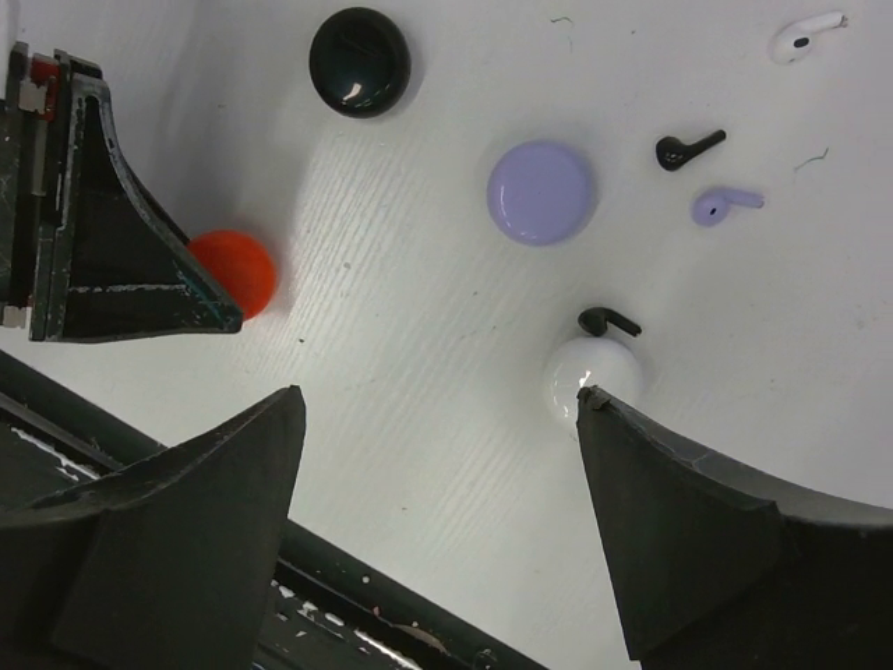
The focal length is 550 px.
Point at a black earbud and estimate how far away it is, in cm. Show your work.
Pixel: (593, 320)
Endpoints: (578, 322), (632, 322)
Span in pixels = 632 − 578 = 54 px
True span ≈ 2.8 cm
Distance = focal length × true span ÷ span in pixels = 550 × 2.8 ÷ 54 = 28.5 cm
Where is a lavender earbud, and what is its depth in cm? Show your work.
Pixel: (712, 208)
Endpoints: (692, 214), (750, 193)
Span in pixels = √((750 − 692)² + (214 − 193)²) = 62 px
True span ≈ 2.8 cm
Distance = focal length × true span ÷ span in pixels = 550 × 2.8 ÷ 62 = 24.8 cm
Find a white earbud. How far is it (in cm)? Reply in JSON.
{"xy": [791, 42], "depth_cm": 24.1}
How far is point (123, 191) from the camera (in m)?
0.206
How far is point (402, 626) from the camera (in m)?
0.334
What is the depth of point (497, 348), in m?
0.289
